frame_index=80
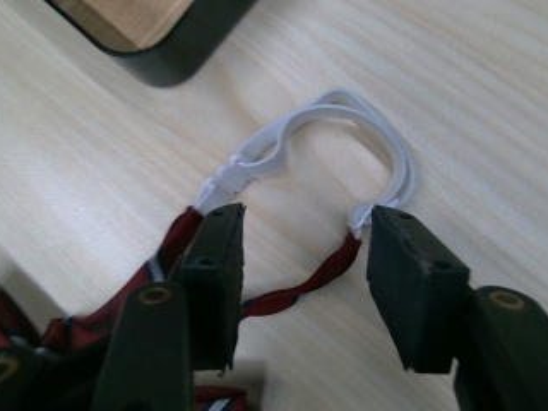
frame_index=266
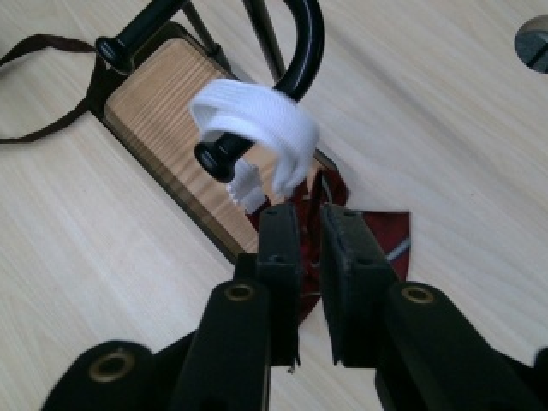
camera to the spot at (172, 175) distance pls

Its depth is about 293 mm.

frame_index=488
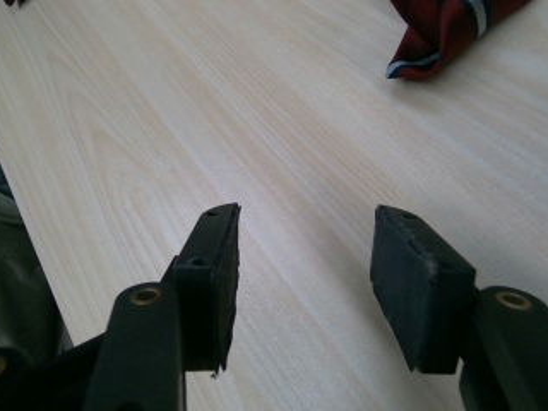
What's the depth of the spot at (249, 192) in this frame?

169 mm or so.

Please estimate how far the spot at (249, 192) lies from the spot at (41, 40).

It comes to 212 mm.

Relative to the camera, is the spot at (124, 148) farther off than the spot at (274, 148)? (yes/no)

yes

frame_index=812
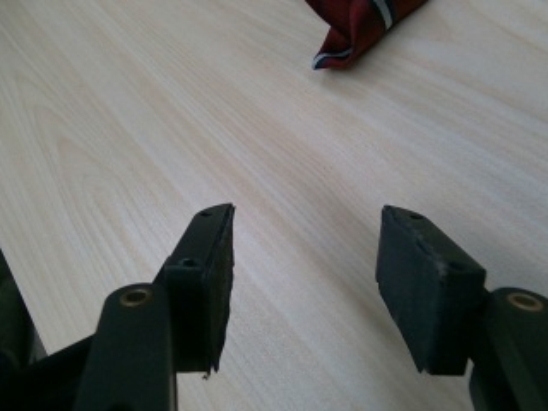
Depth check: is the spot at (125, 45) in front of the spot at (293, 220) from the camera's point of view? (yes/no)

no

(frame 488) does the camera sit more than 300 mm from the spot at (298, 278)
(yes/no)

no

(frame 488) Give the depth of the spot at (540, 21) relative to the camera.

It's about 140 mm away.

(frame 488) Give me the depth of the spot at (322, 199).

155 mm.

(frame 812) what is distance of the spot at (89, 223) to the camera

The spot at (89, 223) sits about 201 mm away.

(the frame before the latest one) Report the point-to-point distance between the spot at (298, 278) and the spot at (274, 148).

Looks like 59 mm.

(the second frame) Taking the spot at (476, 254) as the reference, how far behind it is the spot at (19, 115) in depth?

Around 69 mm, I think.

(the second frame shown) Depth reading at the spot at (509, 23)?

About 290 mm from the camera.

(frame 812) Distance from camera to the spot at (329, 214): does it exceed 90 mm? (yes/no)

yes

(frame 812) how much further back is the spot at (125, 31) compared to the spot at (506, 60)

Around 90 mm, I think.

